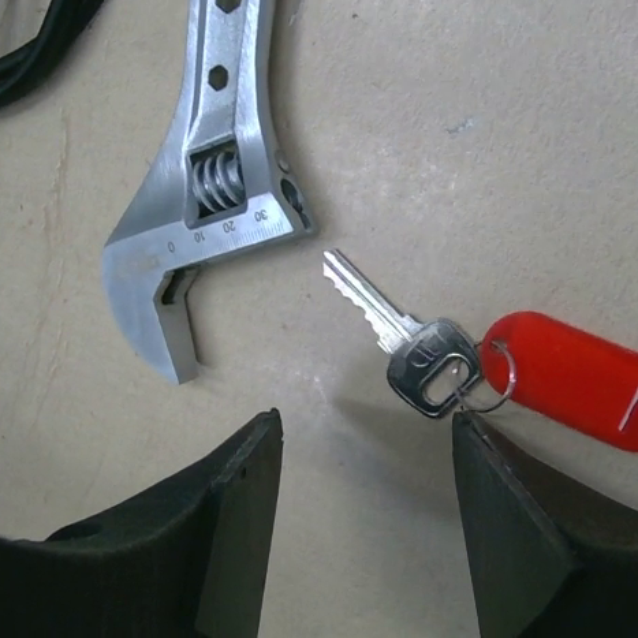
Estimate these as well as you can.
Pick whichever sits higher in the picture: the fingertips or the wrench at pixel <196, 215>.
the wrench at pixel <196, 215>
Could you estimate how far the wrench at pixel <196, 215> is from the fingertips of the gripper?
7.2 centimeters
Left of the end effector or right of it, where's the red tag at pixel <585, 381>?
right
